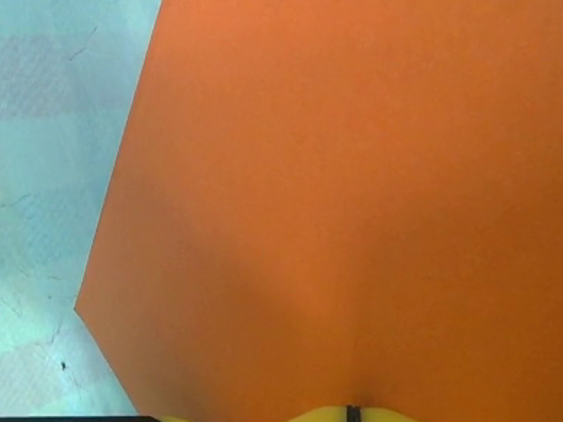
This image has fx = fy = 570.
Question: Compute the norm of the vector from the surface at (373, 366) to the sheet located at (499, 166). Answer in centimeters. Roughly is fine. Return JSON.
Answer: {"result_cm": 4}

Question: Taking depth into account, what's the distance between the surface at (377, 58) and the surface at (244, 22) (centimeters)? Roughly is fine. Return JSON.
Answer: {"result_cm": 3}

Question: What's the spatial distance between the surface at (301, 154) and the surface at (562, 125) (centimeters)? Roughly is fine. Return JSON.
Answer: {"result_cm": 4}

Question: From the surface at (218, 105), how far is the surface at (276, 353) (centimeters)? Roughly is fine. Return JSON.
Answer: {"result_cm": 5}

Question: Which is closest to the camera between the surface at (562, 125) and the surface at (276, 353)? Return JSON.
Answer: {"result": "surface at (562, 125)"}

Question: What depth does the camera see the sheet located at (499, 166) at (centimeters)? Roughly is fine. Return JSON.
Answer: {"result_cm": 6}

Question: The surface at (218, 105) and the surface at (377, 58): which is further from the camera? Return JSON.
Answer: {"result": "surface at (218, 105)"}

